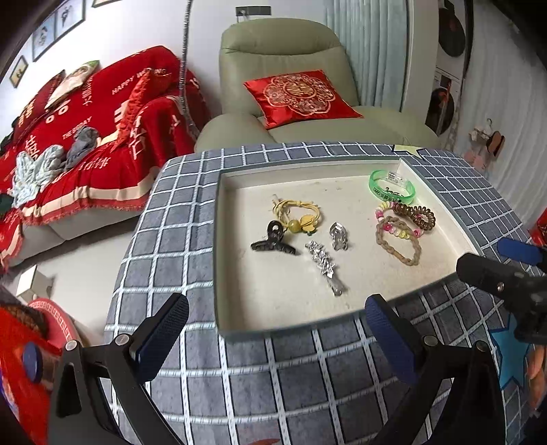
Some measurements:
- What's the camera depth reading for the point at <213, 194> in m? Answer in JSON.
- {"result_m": 0.291}
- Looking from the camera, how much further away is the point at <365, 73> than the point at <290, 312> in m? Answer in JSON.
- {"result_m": 0.735}
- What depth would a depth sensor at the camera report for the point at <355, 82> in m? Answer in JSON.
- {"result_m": 1.015}
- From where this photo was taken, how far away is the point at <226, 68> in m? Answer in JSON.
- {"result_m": 0.843}
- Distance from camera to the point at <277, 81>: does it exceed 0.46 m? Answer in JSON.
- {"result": true}
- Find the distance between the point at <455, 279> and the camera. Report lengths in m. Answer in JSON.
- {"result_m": 0.169}
